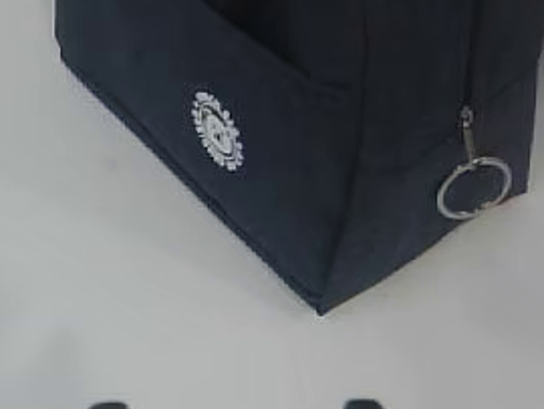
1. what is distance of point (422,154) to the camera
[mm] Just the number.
299
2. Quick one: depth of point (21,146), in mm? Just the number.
410
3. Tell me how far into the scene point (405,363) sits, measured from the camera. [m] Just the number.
0.352
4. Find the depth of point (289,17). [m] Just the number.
0.273
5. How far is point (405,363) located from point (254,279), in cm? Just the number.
6.4
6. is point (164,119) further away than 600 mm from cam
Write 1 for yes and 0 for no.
0
